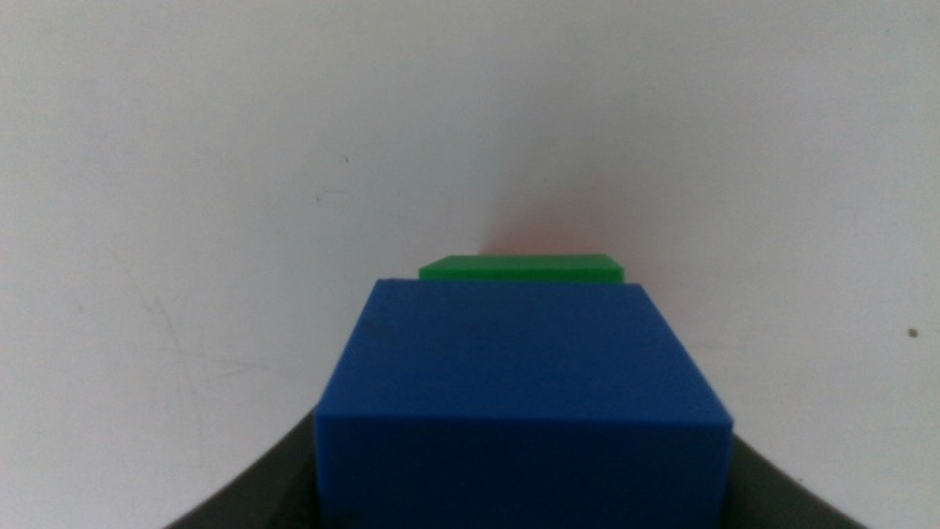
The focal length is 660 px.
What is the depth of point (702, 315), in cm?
25.0
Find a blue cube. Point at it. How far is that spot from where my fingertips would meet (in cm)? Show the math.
Where the fingertips would meet: pixel (501, 447), depth ≈ 11.9 cm
Blue cube: pixel (520, 412), depth ≈ 9.1 cm
Forward = object depth - fingertip depth = 9.1 - 11.9 = -2.8 cm
Right of the fingertips ≈ 0.1 cm
Down from the fingertips ≈ -1.2 cm
Straight-line distance = sqrt(forward^2 + right^2 + down^2) = sqrt((-2.8)^2 + 0.1^2 + (-1.2)^2) = 3.0 cm
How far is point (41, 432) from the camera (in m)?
0.270
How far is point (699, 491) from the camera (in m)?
0.091
